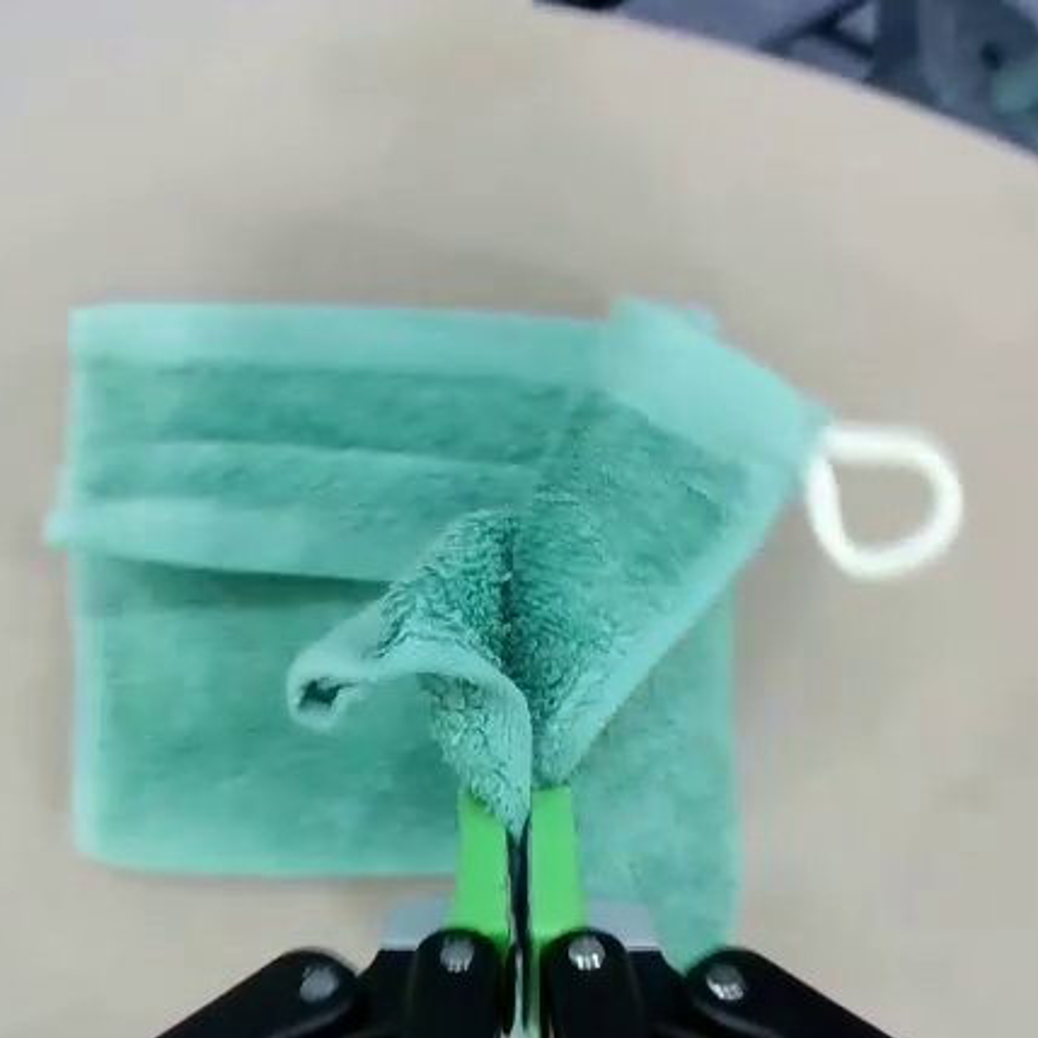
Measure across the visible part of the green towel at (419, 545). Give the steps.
True span ≈ 16.9 cm
Edge pixels: (364, 871), (458, 315)
Apparent span = sqrt((458 - 364)^2 + (871 - 315)^2) = 564 px
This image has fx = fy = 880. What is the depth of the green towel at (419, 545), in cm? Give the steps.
Distance from the camera = focal length * true span / apparent span = 880 * 16.9 / 564 = 26.4 cm
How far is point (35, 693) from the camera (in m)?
0.240
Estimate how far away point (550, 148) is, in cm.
25.9
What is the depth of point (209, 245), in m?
0.239
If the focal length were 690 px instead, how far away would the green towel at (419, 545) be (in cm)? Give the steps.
Distance from the camera = focal length * true span / apparent span = 690 * 16.9 / 564 = 20.7 cm
